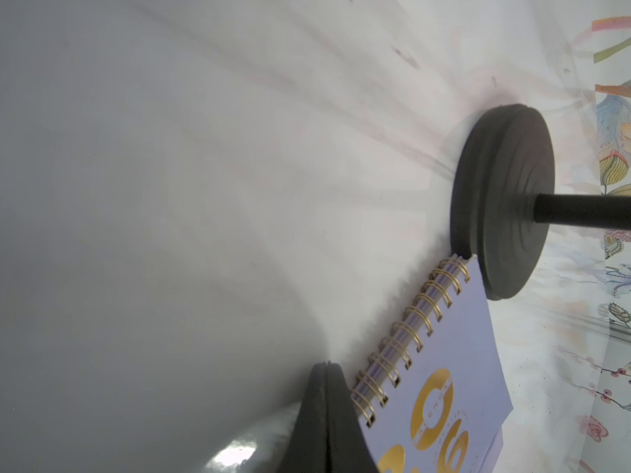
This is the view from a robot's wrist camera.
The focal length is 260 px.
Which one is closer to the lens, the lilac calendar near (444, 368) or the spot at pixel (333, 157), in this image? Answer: The spot at pixel (333, 157) is the nearer one.
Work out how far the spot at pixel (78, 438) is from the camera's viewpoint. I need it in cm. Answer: The camera is 5.9 cm from the spot at pixel (78, 438).
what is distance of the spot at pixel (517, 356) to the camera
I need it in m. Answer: I'd say 0.230 m.
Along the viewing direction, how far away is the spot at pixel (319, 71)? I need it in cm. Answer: Around 7.9 cm.
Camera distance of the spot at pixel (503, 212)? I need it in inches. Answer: The spot at pixel (503, 212) sits about 5.0 in away.
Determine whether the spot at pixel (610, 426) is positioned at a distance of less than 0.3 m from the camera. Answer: No
